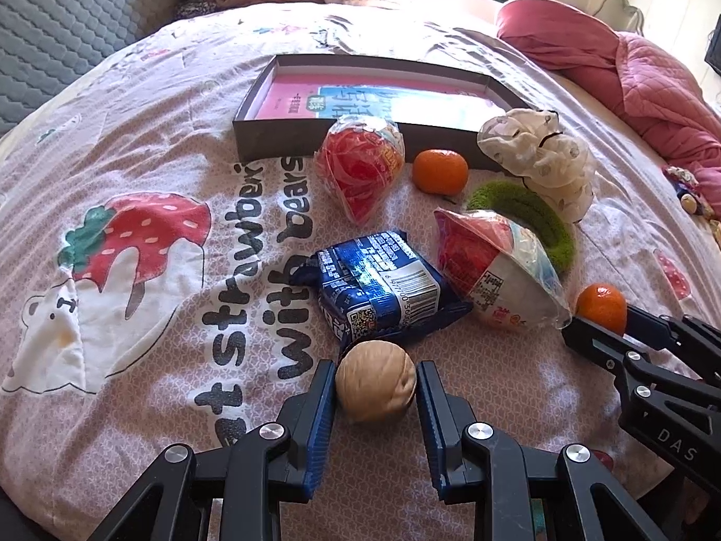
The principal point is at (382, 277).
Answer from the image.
### Report x, y, z in inches for the blue snack packet, relative to the camera, with axes x right, y down, z forward.
(0.0, 0.0, 5.5)

### If the camera's axes are x right, y down, z forward, what are the coordinates of the tan walnut relative to the camera, in inches?
(-0.1, 1.2, 4.0)

